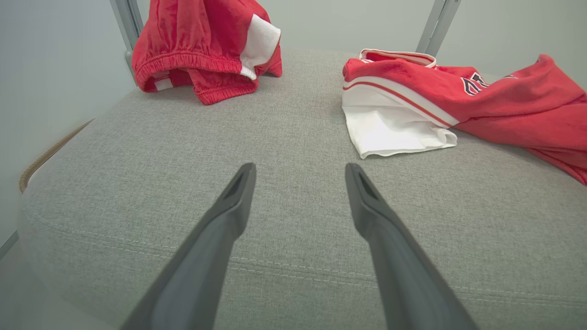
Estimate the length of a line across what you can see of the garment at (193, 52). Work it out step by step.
Actual size ≈ 18.8 cm
Opposite edges: (133, 52), (279, 52)
Size in the image = 279 − 133 = 146 px
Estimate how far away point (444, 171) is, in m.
0.229
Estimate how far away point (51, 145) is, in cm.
48.4
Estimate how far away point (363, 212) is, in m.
0.079
